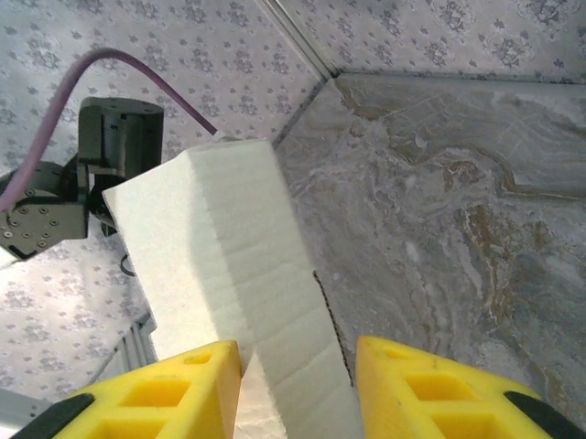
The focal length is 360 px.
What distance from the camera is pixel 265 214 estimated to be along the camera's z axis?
108 mm

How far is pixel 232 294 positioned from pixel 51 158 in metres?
0.68

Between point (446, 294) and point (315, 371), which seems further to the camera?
point (446, 294)

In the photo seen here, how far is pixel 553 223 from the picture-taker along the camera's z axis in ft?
1.19

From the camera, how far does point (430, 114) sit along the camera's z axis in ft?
1.79

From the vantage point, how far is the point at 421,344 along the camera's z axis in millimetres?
387

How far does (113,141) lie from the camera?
307 millimetres

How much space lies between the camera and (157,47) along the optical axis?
25.51 inches

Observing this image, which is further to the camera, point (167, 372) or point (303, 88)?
point (303, 88)

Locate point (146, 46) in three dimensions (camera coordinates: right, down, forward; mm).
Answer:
(-266, -314, 639)

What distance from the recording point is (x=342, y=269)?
1.666 feet

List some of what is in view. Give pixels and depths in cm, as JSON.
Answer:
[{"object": "white box panel", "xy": [230, 256], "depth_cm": 9.9}]

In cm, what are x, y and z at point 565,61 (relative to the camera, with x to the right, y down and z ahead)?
(32.2, -18.8, 42.1)

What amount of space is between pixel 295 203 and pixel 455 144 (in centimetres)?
28.4

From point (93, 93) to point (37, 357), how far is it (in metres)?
0.55

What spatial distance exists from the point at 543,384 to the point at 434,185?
10.15 inches

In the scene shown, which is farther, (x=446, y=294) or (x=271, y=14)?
(x=271, y=14)

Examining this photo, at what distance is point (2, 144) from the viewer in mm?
583
